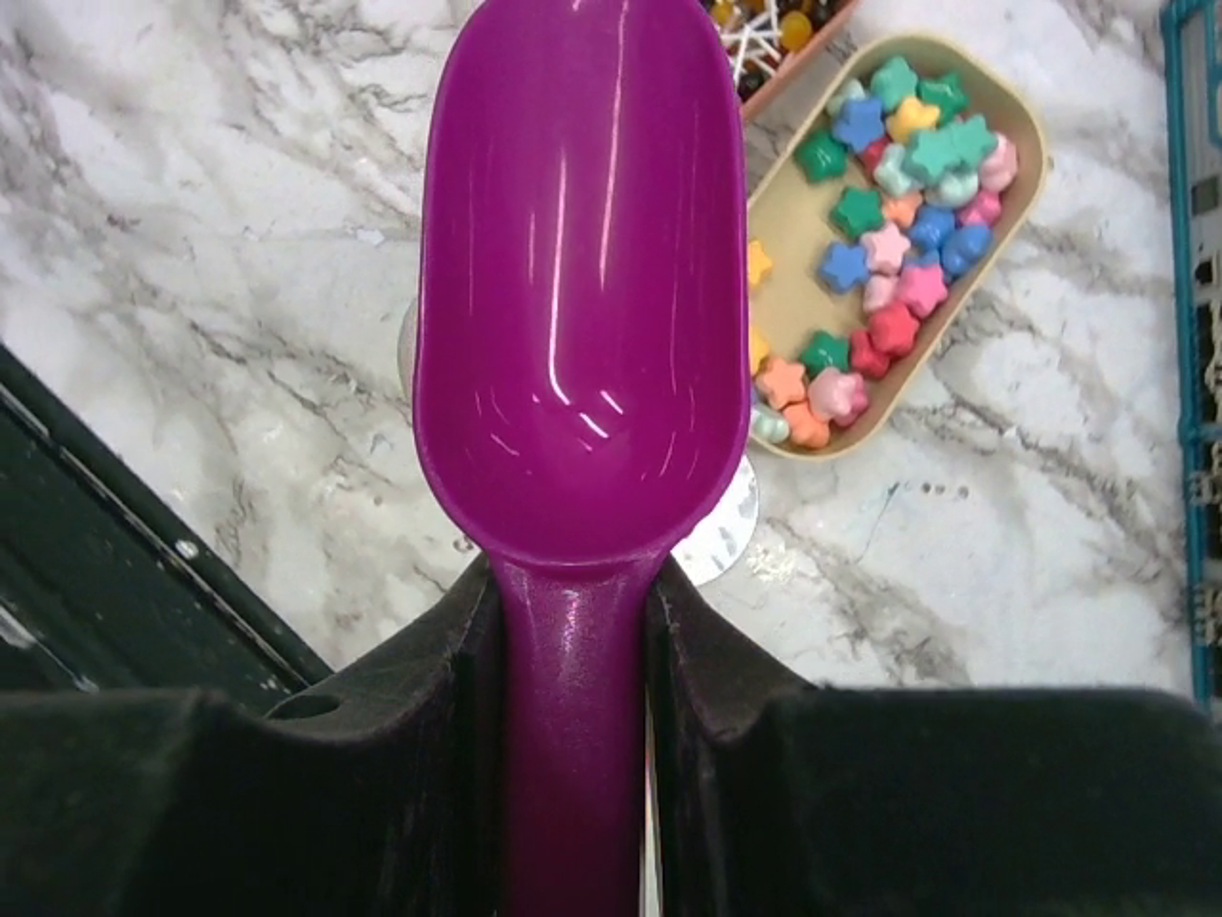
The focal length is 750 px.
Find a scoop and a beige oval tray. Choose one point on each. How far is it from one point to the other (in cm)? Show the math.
Scoop: pixel (579, 409), depth ≈ 14.6 cm
Beige oval tray: pixel (787, 209), depth ≈ 35.1 cm
Offset in the image plane ≈ 14.0 cm
Depth offset = 35.1 - 14.6 = 20.5 cm
Straight-line distance = √(offset in the image plane² + depth offset²) = √(14.0² + 20.5²) = 24.8 cm
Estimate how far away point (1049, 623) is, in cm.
36.9
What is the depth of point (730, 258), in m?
0.135
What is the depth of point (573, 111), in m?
0.149
